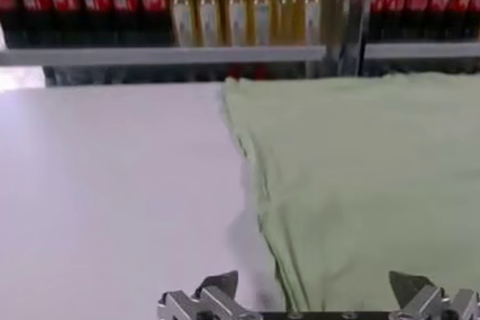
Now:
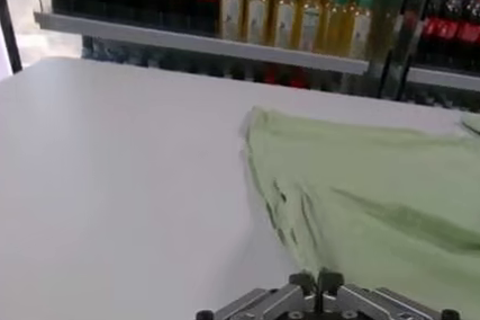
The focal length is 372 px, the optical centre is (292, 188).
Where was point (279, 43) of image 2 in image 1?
[236, 42]
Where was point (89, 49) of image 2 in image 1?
[51, 79]
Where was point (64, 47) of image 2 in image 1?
[26, 81]
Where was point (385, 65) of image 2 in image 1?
[341, 47]
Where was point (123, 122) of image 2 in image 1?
[88, 140]
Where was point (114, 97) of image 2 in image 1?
[77, 119]
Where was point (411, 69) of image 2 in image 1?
[368, 46]
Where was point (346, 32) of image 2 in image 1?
[299, 21]
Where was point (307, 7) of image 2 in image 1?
[257, 3]
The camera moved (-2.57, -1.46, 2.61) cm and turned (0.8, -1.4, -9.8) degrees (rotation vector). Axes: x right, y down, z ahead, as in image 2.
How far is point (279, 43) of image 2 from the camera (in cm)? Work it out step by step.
In image 1: (236, 42)
Lens distortion: small
With the camera's turn undone = (236, 42) rotated by (-0.8, 1.4, 9.8) degrees = (270, 42)
Shift in x = 270 - 279 = -9 px, too small to triangulate
Depth ≈ 102.4 cm
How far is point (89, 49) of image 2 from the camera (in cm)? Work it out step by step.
In image 1: (51, 79)
Lens distortion: small
With the camera's turn undone = (51, 79) rotated by (-0.8, 1.4, 9.8) degrees = (86, 48)
Shift in x = 86 - 89 = -3 px, too small to triangulate
Depth ≈ 116.5 cm
